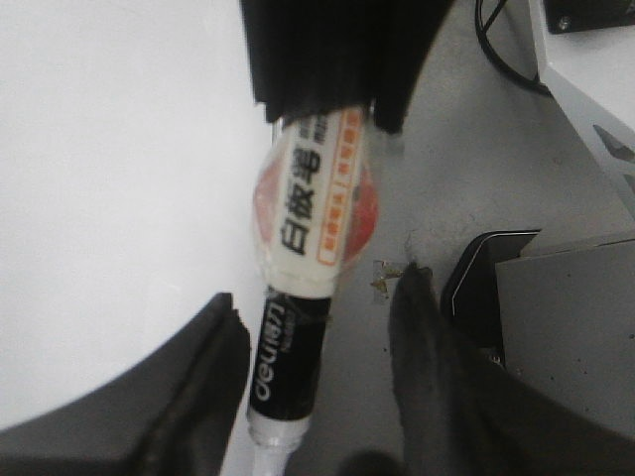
- the surface at (354, 406) depth (cm): 100
- closer to viewer the surface at (406, 166) vs the surface at (491, 287): surface at (491, 287)
- Euclidean the surface at (375, 210)–the surface at (586, 76) (cm): 33
